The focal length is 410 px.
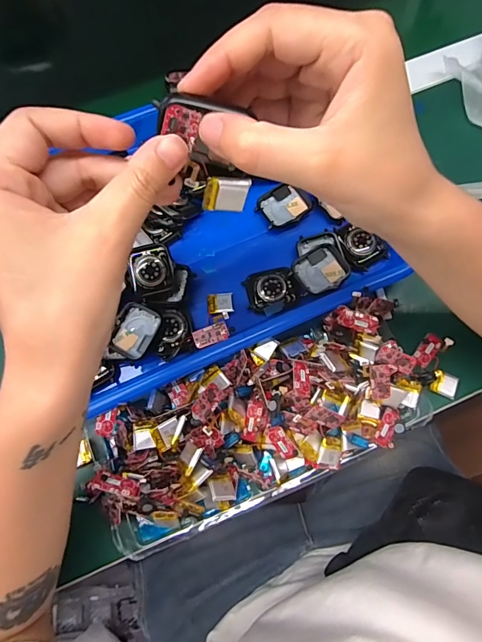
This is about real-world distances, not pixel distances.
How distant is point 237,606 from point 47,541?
0.906 ft

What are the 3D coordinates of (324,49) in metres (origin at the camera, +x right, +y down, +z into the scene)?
(0.032, -0.105, 0.157)

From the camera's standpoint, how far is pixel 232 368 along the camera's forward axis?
32.9 centimetres

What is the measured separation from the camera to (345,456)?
31.5 centimetres

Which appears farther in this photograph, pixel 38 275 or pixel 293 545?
pixel 293 545

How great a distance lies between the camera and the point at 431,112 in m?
0.412

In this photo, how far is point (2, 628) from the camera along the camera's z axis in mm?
233

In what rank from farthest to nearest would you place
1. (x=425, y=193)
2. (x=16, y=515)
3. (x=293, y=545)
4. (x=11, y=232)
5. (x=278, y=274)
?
(x=293, y=545) > (x=278, y=274) > (x=16, y=515) > (x=425, y=193) > (x=11, y=232)

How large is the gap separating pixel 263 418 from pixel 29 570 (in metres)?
0.172

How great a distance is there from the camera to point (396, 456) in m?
0.511

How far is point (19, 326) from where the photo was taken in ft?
0.532

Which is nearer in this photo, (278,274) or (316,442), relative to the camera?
(316,442)

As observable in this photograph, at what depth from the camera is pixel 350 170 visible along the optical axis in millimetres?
164

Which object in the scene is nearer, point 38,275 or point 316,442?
point 38,275

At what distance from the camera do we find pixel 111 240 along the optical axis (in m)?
0.162

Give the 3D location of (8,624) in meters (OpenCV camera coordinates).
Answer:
(-0.132, 0.173, 0.234)

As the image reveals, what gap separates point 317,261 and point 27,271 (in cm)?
23.9

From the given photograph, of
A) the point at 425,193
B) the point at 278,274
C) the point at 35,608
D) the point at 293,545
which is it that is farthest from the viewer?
the point at 293,545

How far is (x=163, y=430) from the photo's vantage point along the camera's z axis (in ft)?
0.947

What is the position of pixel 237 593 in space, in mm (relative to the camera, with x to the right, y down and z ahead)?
(-4, 302, 452)

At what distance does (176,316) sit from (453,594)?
0.274 m

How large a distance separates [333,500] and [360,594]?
8.29 inches

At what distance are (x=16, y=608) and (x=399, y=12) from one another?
3.538 ft
